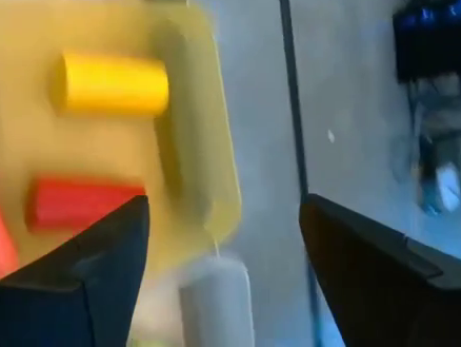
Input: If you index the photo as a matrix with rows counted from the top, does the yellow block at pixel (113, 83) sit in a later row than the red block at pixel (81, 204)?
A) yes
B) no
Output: B) no
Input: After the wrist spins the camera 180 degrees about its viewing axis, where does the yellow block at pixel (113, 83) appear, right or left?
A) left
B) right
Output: B) right
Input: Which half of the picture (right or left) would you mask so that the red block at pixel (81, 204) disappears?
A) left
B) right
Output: A) left
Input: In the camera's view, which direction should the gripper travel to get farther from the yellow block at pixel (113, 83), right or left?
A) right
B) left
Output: A) right
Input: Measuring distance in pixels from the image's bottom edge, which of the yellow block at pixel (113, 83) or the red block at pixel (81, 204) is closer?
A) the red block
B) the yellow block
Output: A) the red block
